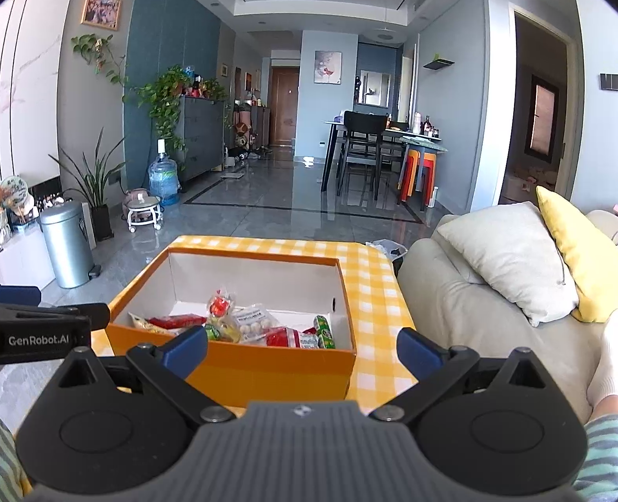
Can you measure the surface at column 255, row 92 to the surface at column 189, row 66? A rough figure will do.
Just about 2.8 m.

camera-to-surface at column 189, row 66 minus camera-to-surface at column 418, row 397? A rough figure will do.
Looks like 2.5 m.

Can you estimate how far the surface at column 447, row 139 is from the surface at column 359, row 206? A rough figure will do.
That's roughly 1.2 m.

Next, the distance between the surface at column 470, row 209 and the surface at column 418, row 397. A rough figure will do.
Close to 2.5 m.

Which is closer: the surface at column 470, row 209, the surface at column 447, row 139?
the surface at column 470, row 209

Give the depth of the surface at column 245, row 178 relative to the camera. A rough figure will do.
Estimated at 3.4 m.

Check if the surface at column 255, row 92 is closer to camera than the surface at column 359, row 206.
No.

